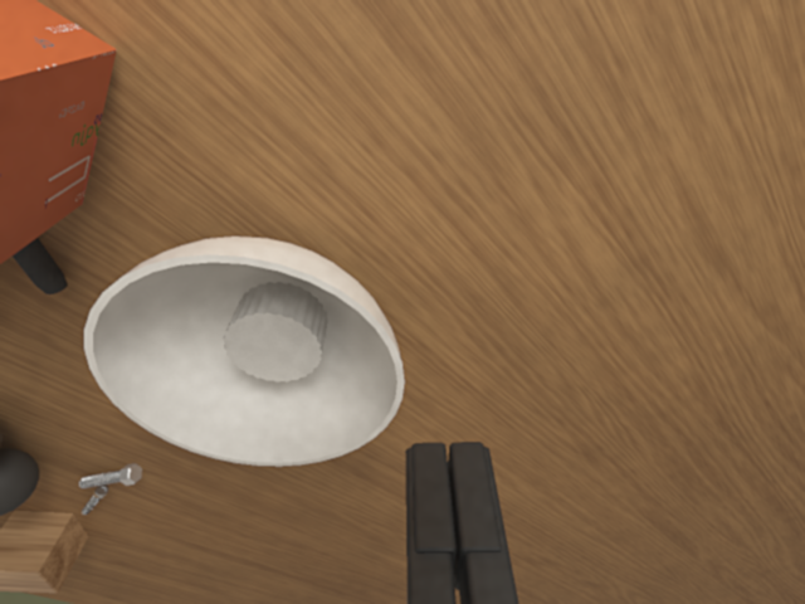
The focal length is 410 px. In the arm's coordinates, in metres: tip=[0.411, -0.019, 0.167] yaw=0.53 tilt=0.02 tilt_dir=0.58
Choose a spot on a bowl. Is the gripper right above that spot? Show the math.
Bowl: at (199, 385)
Spot straight below the gripper: (421, 252)
Gap right in the picture ~ -0.118 m
Gap up in the picture ~ -0.063 m
Picture right, in the arm's axes = (cos(yaw), sin(yaw)) = (cos(0.53), sin(0.53)) = (0.863, 0.506)
Picture up, in the arm's axes = (-sin(yaw), cos(yaw)) = (-0.506, 0.863)
Move = gap right * picture right + gap up * picture up = -0.118 * (0.863, 0.506) + (-0.063) * (-0.506, 0.863) = (-0.070, -0.114) m
Target = tip + move = (0.411, -0.019) + (-0.070, -0.114) = (0.341, -0.133) m
Distance to move = sqrt((-0.070)**2 + (-0.114)**2) = 0.134 m
Lined up (within 0.02 m)? 0.134 >= 0.02, so no
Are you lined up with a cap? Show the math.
Cap: at (277, 332)
Spot straight below the gripper: (421, 252)
Gap right in the picture ~ -0.068 m
Gap up in the picture ~ -0.024 m
Picture right, in the arm's axes = (cos(yaw), sin(yaw)) = (cos(0.53), sin(0.53)) = (0.863, 0.506)
Picture up, in the arm's axes = (-sin(yaw), cos(yaw)) = (-0.506, 0.863)
Move = gap right * picture right + gap up * picture up = -0.068 * (0.863, 0.506) + (-0.024) * (-0.506, 0.863) = (-0.047, -0.055) m
Target = tip + move = (0.411, -0.019) + (-0.047, -0.055) = (0.364, -0.074) m
Distance to move = sqrt((-0.047)**2 + (-0.055)**2) = 0.072 m
Lined up (within 0.02 m)? 0.072 >= 0.02, so no
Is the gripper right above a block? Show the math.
Block: at (39, 550)
Spot straight below the gripper: (421, 252)
Gap right in the picture ~ -0.301 m
Gap up in the picture ~ -0.247 m
Picture right, in the arm's axes = (cos(yaw), sin(yaw)) = (cos(0.53), sin(0.53)) = (0.863, 0.506)
Picture up, in the arm's axes = (-sin(yaw), cos(yaw)) = (-0.506, 0.863)
Move = gap right * picture right + gap up * picture up = -0.301 * (0.863, 0.506) + (-0.247) * (-0.506, 0.863) = (-0.135, -0.365) m
Target = tip + move = (0.411, -0.019) + (-0.135, -0.365) = (0.276, -0.384) m
Distance to move = sqrt((-0.135)**2 + (-0.365)**2) = 0.389 m
Lined up (within 0.02 m)? 0.389 >= 0.02, so no
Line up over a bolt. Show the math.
Bolt: at (121, 475)
Spot straight below the gripper: (421, 252)
Gap right in the picture ~ -0.216 m
Gap up in the picture ~ -0.176 m
Picture right, in the arm's axes = (cos(yaw), sin(yaw)) = (cos(0.53), sin(0.53)) = (0.863, 0.506)
Picture up, in the arm's axes = (-sin(yaw), cos(yaw)) = (-0.506, 0.863)
Move = gap right * picture right + gap up * picture up = -0.216 * (0.863, 0.506) + (-0.176) * (-0.506, 0.863) = (-0.097, -0.261) m
Target = tip + move = (0.411, -0.019) + (-0.097, -0.261) = (0.314, -0.280) m
Distance to move = sqrt((-0.097)**2 + (-0.261)**2) = 0.278 m
Lined up before the move (within 0.02 m)? 0.278 >= 0.02, so no
